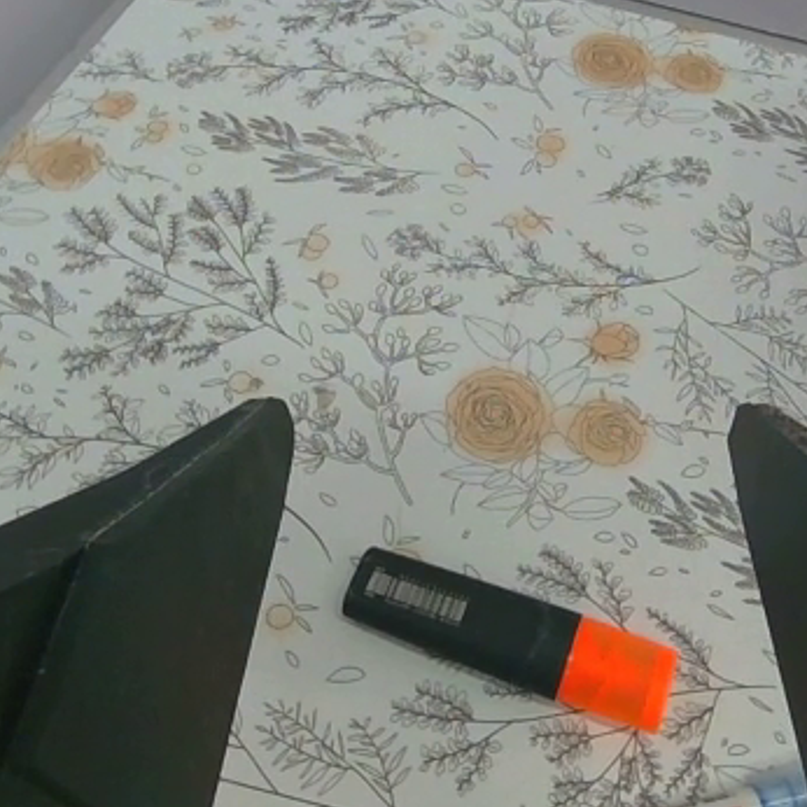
Measured sideways from the fingers, the position of the orange-capped marker at 532,644 is 0.2 inches right.
Aligning the TCP with the orange cap at 616,677 requires a shift to the right.
Ignoring sideways offset, the orange-capped marker at 532,644 is ahead of the fingertips along the approach axis by 0.8 inches.
To be level with the orange cap at 616,677, the gripper must still advance 0.4 inches.
